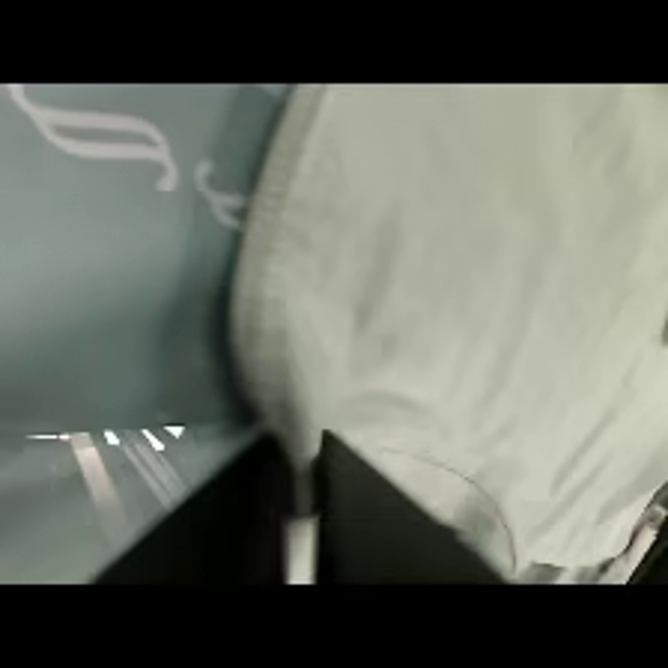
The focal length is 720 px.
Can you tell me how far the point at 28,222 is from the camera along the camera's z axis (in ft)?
0.34

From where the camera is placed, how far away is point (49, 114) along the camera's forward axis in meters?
0.10

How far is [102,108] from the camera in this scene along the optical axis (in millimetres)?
103

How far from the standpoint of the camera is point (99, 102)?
0.10m
